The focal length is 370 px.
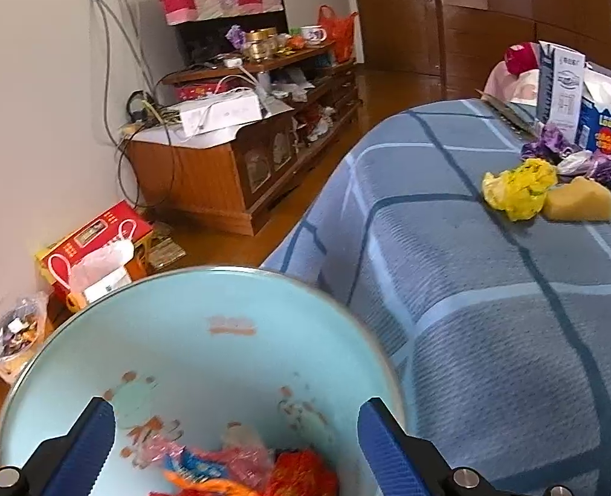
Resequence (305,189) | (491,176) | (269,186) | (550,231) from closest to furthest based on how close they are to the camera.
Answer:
(550,231) → (491,176) → (269,186) → (305,189)

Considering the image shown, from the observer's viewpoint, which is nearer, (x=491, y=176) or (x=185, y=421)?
(x=491, y=176)

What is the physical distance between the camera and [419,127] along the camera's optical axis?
1.309 feet

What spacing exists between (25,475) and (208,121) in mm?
1118

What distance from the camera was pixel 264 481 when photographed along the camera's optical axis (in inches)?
9.90

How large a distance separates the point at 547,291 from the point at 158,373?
288mm

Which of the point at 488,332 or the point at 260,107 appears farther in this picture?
the point at 260,107

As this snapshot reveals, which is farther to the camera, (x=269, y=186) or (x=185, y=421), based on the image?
(x=269, y=186)

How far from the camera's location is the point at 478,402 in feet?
0.513

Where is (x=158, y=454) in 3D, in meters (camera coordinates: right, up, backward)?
(-0.122, -0.176, -0.266)

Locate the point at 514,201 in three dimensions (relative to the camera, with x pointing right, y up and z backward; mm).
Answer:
(155, 39, -244)

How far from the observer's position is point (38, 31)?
2.742 feet

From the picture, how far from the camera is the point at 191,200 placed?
1315 millimetres

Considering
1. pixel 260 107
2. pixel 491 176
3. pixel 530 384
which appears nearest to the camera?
pixel 530 384

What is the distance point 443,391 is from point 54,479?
0.559 feet

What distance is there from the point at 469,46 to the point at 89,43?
120.64 inches

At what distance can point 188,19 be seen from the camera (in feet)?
3.862

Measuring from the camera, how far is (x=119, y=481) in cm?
23.6

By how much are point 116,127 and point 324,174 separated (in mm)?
904

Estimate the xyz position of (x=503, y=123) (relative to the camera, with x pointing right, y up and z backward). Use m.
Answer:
(0.270, 0.173, -0.432)

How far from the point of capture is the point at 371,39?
361.2cm

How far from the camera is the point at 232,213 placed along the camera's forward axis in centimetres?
129.5

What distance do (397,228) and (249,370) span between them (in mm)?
160
